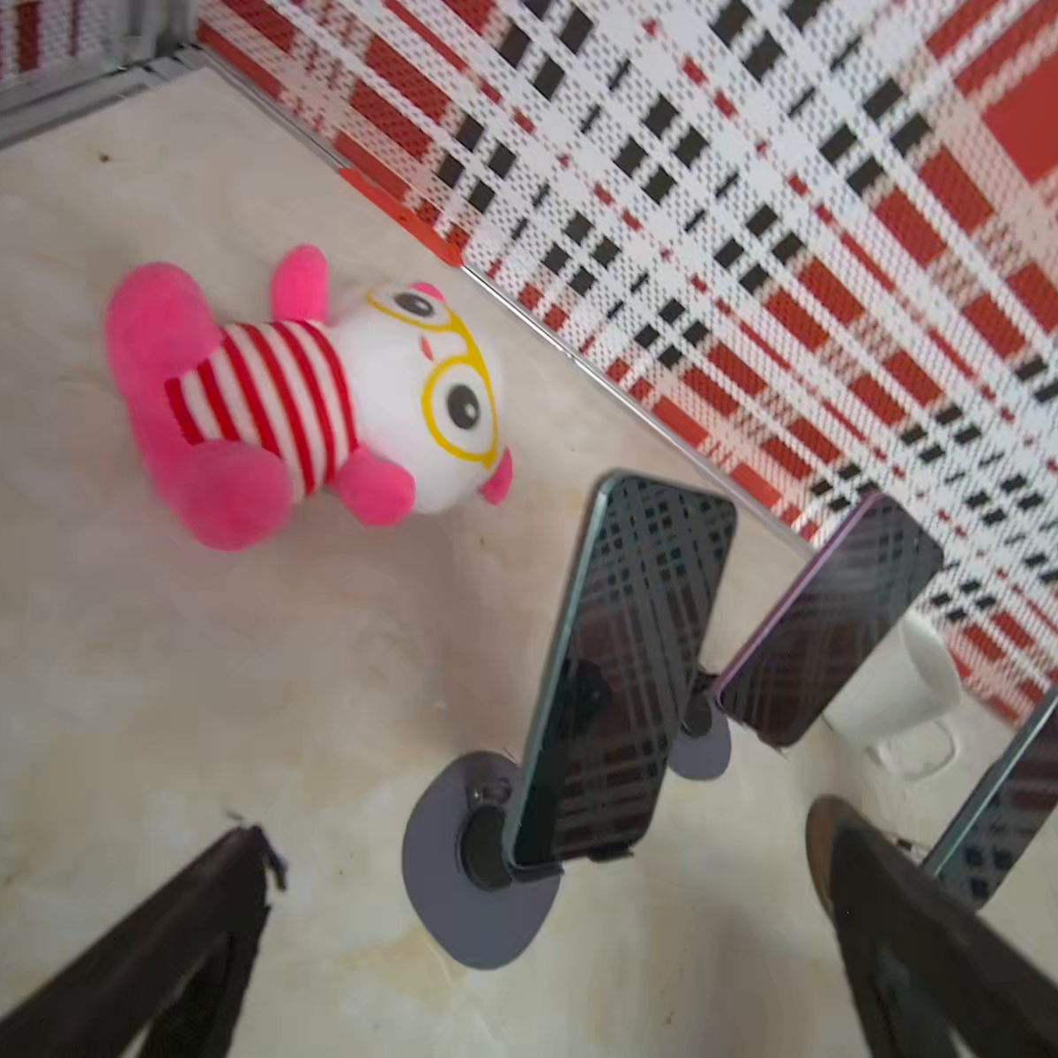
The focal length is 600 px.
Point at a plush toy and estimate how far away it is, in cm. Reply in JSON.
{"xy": [293, 406], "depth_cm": 26.0}
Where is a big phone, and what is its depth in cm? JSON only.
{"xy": [1027, 780], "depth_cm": 37.1}
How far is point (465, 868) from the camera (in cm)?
27.8
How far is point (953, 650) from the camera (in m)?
0.75
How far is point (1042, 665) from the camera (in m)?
0.73
